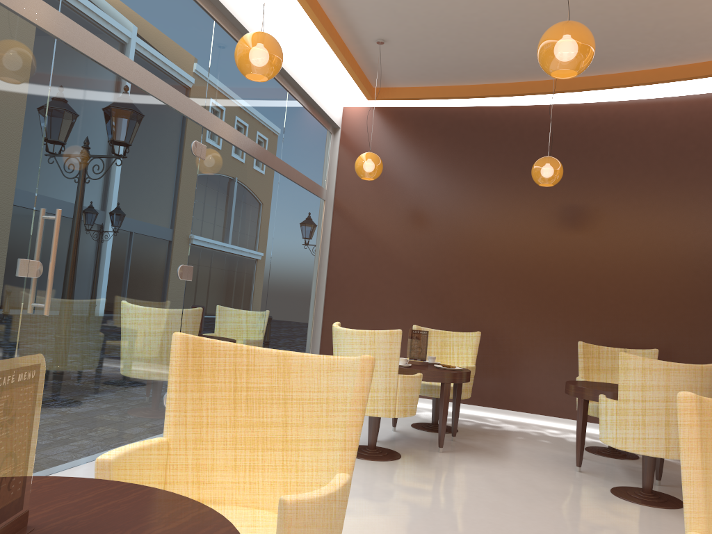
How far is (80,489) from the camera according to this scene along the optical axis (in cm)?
143

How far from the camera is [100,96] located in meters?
3.83

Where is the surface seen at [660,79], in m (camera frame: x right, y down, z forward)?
(3.26, -2.01, 6.60)

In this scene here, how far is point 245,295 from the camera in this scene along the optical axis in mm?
6000

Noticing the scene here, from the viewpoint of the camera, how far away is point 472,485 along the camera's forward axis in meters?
4.27

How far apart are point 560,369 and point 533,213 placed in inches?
73.5

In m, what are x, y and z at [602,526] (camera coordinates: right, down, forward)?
(1.46, 1.53, 3.65)

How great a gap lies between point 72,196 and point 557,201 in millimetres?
5486

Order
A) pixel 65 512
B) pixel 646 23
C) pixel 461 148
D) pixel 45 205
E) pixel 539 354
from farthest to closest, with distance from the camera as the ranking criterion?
pixel 461 148
pixel 539 354
pixel 646 23
pixel 45 205
pixel 65 512

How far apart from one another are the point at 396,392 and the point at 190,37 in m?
3.14

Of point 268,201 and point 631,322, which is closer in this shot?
point 268,201

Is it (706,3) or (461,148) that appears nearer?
(706,3)

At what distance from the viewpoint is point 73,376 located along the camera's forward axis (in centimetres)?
378

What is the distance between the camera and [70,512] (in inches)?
50.6

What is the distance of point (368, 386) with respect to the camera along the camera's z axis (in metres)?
1.83

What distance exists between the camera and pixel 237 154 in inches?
222

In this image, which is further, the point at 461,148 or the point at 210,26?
the point at 461,148

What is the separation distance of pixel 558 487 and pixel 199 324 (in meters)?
3.08

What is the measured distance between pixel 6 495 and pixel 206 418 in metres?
0.99

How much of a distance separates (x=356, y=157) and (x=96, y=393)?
16.5ft

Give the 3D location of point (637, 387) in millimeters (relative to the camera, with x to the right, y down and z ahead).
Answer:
(1889, 808, 4130)

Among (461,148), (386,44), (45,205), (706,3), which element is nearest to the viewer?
(45,205)

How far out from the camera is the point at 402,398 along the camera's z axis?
4674 millimetres
